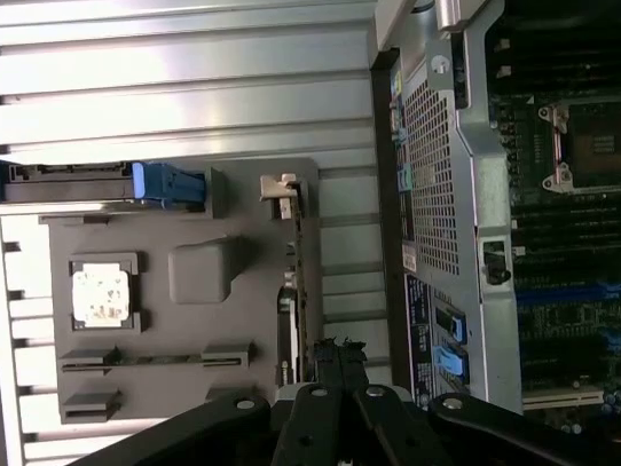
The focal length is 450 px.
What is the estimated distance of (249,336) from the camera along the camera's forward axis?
36.9cm

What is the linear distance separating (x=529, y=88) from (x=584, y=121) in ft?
0.168

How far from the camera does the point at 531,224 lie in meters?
0.352

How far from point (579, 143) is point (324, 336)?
0.255m

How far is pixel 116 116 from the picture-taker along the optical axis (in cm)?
36.7

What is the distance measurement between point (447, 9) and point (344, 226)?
0.196 m

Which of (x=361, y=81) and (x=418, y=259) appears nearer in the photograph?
(x=418, y=259)

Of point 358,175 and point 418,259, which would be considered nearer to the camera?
point 418,259

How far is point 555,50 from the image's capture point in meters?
0.345

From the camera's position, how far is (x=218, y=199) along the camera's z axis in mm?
342

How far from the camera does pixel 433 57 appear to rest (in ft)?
0.706

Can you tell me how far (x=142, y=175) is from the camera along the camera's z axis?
0.205 metres

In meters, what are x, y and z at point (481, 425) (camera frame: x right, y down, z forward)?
(0.036, 0.040, 0.094)

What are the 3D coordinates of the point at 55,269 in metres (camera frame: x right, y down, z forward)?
(-0.206, 0.030, 0.364)

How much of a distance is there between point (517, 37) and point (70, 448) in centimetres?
49.5

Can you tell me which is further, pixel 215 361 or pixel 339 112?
pixel 339 112

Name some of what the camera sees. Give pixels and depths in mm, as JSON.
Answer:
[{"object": "holder", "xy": [245, 312], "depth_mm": 368}, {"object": "computer case", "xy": [452, 173], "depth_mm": 227}, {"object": "gpu", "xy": [291, 290], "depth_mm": 301}, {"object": "processor", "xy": [103, 294], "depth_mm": 351}]

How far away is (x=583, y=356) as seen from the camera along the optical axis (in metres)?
0.359
